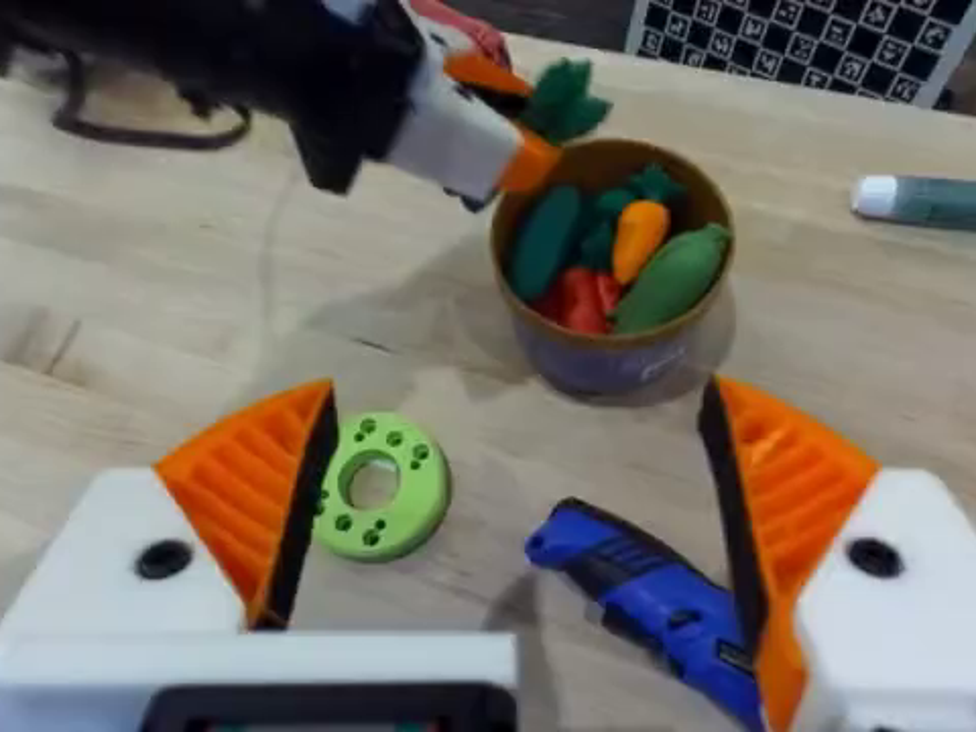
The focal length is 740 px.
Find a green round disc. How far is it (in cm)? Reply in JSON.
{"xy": [367, 535], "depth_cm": 43.4}
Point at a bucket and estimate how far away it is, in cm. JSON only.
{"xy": [588, 364], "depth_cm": 42.1}
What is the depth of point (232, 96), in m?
0.285
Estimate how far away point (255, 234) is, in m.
0.566
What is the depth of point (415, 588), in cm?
43.5
